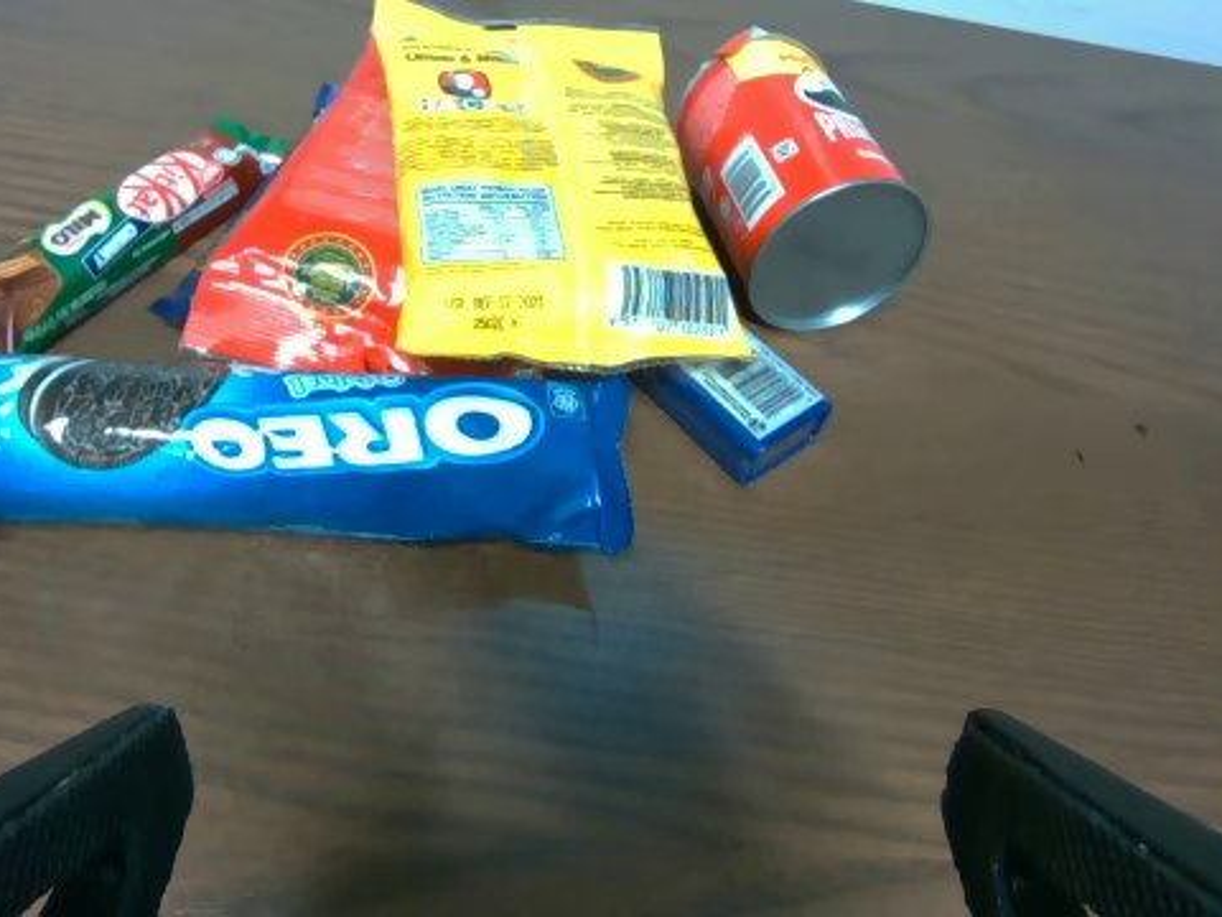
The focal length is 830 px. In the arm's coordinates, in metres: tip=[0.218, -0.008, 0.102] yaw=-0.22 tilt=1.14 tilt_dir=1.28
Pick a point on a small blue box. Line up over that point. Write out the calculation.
Small blue box: pixel (744, 406)
Going straight down, the gripper lands: below the image
Offset right in the image ≈ 0.074 m
Offset up in the image ≈ 0.147 m
Image right, in the arm's axes = (cos(yaw), sin(yaw)) = (cos(-0.22), sin(-0.22)) = (0.976, -0.218)
Image up, in the arm's axes = (-sin(yaw), cos(yaw)) = (0.218, 0.976)
Move = offset right × image right + offset up × image up = 0.074 × (0.976, -0.218) + 0.147 × (0.218, 0.976) = (0.104, 0.127) m
Target = tip + move = (0.218, -0.008) + (0.104, 0.127) = (0.322, 0.119) m
Length of the move = √(0.104² + 0.127²) = 0.164 m
Already lined up (within 0.02 m)? 0.164 ≥ 0.02, so no
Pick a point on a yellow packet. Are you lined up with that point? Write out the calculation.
Yellow packet: pixel (535, 177)
Going straight down, the gripper lands: below the image
Offset right in the image ≈ 0.000 m
Offset up in the image ≈ 0.201 m
Image right, in the arm's axes = (cos(yaw), sin(yaw)) = (cos(-0.22), sin(-0.22)) = (0.976, -0.218)
Image up, in the arm's axes = (-sin(yaw), cos(yaw)) = (0.218, 0.976)
Move = offset right × image right + offset up × image up = 0.000 × (0.976, -0.218) + 0.201 × (0.218, 0.976) = (0.044, 0.196) m
Target = tip + move = (0.218, -0.008) + (0.044, 0.196) = (0.262, 0.188) m
Length of the move = √(0.044² + 0.196²) = 0.201 m
Lined up (within 0.02 m)? 0.201 ≥ 0.02, so no
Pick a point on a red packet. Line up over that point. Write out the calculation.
Red packet: pixel (291, 255)
Going straight down, the gripper lands: below the image
Offset right in the image ≈ -0.074 m
Offset up in the image ≈ 0.179 m
Image right, in the arm's axes = (cos(yaw), sin(yaw)) = (cos(-0.22), sin(-0.22)) = (0.976, -0.218)
Image up, in the arm's axes = (-sin(yaw), cos(yaw)) = (0.218, 0.976)
Move = offset right × image right + offset up × image up = -0.074 × (0.976, -0.218) + 0.179 × (0.218, 0.976) = (-0.033, 0.191) m
Target = tip + move = (0.218, -0.008) + (-0.033, 0.191) = (0.185, 0.183) m
Length of the move = √((-0.033)² + 0.191²) = 0.194 m
Already lined up (within 0.02 m)? 0.194 ≥ 0.02, so no
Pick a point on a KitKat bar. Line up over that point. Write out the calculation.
KitKat bar: pixel (110, 235)
Going straight down, the gripper lands: below the image
Offset right in the image ≈ -0.138 m
Offset up in the image ≈ 0.196 m
Image right, in the arm's axes = (cos(yaw), sin(yaw)) = (cos(-0.22), sin(-0.22)) = (0.976, -0.218)
Image up, in the arm's axes = (-sin(yaw), cos(yaw)) = (0.218, 0.976)
Move = offset right × image right + offset up × image up = -0.138 × (0.976, -0.218) + 0.196 × (0.218, 0.976) = (-0.092, 0.221) m
Target = tip + move = (0.218, -0.008) + (-0.092, 0.221) = (0.126, 0.213) m
Length of the move = √((-0.092)² + 0.221²) = 0.239 m
Already lined up (within 0.02 m)? 0.239 ≥ 0.02, so no
